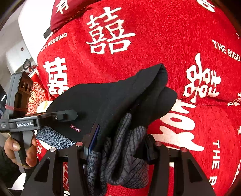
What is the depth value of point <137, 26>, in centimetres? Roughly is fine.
Point <137, 26> sits about 27 cm away.
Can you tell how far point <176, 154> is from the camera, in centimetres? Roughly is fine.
Estimated at 7 cm.
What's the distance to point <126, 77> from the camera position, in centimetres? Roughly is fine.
Approximately 36 cm.
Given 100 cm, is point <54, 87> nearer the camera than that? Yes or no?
Yes
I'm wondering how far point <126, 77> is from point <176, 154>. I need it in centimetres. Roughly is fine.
Best guess: 33 cm.
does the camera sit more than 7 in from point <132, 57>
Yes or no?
Yes
